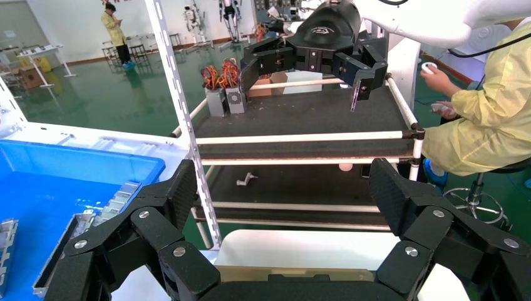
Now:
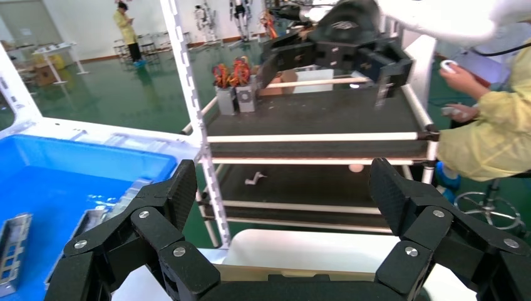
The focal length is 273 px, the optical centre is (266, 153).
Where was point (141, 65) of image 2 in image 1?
[130, 67]
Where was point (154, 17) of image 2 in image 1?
[143, 18]
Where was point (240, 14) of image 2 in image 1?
[230, 15]
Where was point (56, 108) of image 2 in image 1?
[42, 111]
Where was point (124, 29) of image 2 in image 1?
[112, 30]
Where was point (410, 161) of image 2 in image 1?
[397, 159]
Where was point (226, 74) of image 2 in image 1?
[215, 76]
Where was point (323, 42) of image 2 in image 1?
[303, 47]
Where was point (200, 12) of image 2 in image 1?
[190, 14]
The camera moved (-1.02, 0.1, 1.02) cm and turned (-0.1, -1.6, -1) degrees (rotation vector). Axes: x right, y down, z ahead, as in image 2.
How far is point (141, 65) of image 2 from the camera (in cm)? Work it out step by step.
Same point in image 1: (130, 67)
Lens distortion: small
With the camera's turn undone = (130, 67) rotated by (0.1, 1.6, 1) degrees = (141, 65)
Disparity in x = 141 - 141 = 0 px, too small to triangulate
Estimated depth ≈ 555.8 cm
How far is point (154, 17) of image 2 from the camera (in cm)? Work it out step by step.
Same point in image 1: (143, 18)
Lens distortion: small
With the camera's turn undone = (143, 18) rotated by (0.1, 1.6, 1) degrees = (154, 17)
Disparity in x = 154 - 154 = 0 px, too small to triangulate
Estimated depth ≈ 542.7 cm
